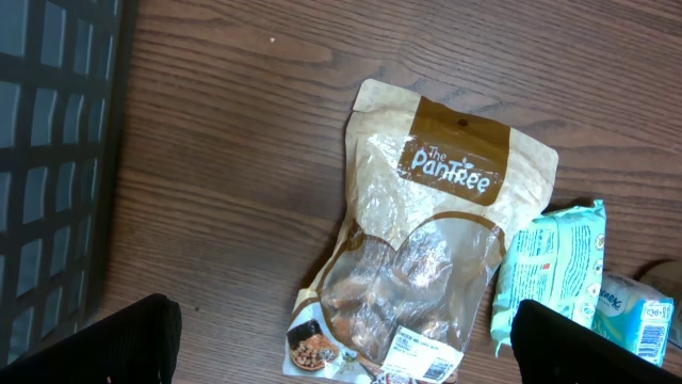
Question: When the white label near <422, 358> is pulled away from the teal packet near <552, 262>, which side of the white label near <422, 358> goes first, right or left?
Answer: left

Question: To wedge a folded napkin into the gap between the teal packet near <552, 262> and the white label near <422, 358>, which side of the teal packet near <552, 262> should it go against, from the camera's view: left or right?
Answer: left

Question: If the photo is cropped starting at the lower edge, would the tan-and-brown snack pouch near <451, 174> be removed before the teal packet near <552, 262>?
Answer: no

